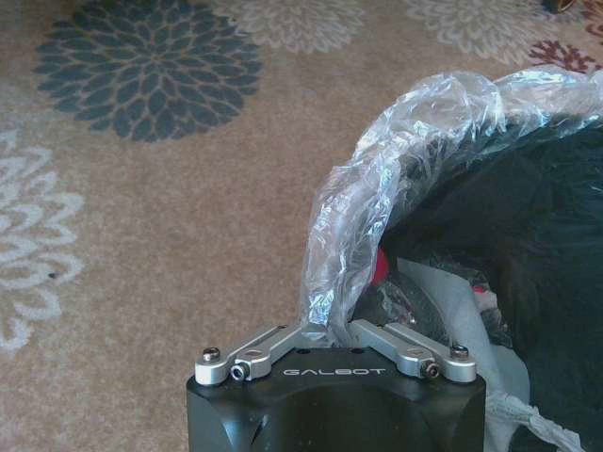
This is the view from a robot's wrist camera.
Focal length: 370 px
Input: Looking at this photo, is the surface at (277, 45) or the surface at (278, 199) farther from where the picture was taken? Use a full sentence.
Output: In this photo, of the surface at (277, 45) and the surface at (278, 199), the more distant one is the surface at (277, 45).
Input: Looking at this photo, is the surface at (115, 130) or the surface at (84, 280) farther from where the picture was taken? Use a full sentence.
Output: In this photo, of the surface at (115, 130) and the surface at (84, 280), the more distant one is the surface at (115, 130).
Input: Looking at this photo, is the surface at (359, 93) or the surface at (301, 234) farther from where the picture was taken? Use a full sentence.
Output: In this photo, of the surface at (359, 93) and the surface at (301, 234), the more distant one is the surface at (359, 93).
